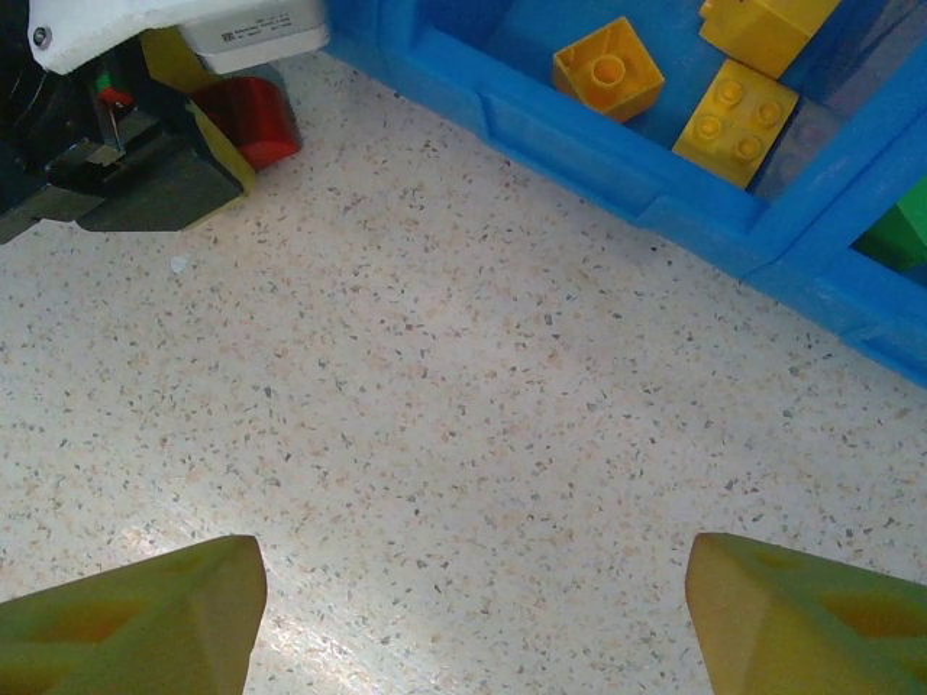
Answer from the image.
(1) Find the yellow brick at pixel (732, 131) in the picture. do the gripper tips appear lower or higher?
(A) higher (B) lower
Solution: B
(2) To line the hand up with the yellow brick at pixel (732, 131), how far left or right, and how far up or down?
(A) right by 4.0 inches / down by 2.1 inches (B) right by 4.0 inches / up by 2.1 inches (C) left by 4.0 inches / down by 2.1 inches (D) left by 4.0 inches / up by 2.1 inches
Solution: B
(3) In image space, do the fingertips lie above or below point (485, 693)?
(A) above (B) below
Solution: A
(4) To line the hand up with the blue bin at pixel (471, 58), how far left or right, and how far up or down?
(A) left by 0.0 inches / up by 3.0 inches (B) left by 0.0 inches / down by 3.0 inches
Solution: A
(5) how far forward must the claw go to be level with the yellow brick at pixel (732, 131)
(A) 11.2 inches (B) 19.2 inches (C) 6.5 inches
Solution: C
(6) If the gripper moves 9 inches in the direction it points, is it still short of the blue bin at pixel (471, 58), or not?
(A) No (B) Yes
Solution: A
